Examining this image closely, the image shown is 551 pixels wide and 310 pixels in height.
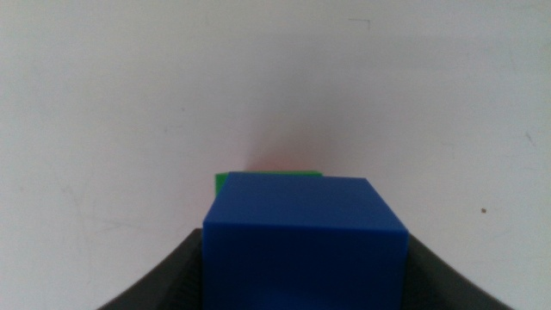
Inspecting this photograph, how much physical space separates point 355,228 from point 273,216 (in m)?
0.025

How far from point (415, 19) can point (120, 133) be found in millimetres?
219

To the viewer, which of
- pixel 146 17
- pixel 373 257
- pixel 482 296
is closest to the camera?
pixel 482 296

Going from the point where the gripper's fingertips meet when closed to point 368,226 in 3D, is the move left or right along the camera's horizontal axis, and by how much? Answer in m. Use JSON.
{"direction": "right", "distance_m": 0.021}

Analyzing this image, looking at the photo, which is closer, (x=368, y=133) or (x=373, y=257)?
(x=373, y=257)

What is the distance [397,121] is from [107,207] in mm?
210

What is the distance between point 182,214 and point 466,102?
0.213 meters

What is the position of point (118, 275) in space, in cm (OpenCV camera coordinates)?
(-10.7, 8.3, 26.6)

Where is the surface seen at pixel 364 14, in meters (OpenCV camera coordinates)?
(0.062, -0.097, 0.271)

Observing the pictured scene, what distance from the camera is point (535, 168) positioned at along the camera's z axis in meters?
0.270

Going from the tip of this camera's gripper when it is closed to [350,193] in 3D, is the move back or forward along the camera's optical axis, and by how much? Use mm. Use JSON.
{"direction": "forward", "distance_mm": 35}

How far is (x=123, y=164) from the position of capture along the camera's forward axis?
269mm

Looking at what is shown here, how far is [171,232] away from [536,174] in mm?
255

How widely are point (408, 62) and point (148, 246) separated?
8.69 inches

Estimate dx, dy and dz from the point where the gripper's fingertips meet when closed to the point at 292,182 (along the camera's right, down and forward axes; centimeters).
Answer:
(0.1, -1.9, 5.0)

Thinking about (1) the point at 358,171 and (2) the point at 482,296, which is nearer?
(2) the point at 482,296

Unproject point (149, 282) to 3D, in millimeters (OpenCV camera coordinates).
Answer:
(-27, 28, 85)

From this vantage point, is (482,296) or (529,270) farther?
(529,270)

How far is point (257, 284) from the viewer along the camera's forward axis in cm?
11.4

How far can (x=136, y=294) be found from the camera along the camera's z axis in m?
0.080

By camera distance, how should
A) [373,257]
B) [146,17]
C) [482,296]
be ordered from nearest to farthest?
[482,296]
[373,257]
[146,17]

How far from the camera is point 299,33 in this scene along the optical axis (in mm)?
270

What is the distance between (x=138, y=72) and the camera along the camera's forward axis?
0.267 metres

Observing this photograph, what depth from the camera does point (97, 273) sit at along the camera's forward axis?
0.874 feet

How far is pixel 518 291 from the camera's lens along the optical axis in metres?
0.275

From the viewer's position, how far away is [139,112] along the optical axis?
269 mm

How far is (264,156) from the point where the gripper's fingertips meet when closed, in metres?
0.156
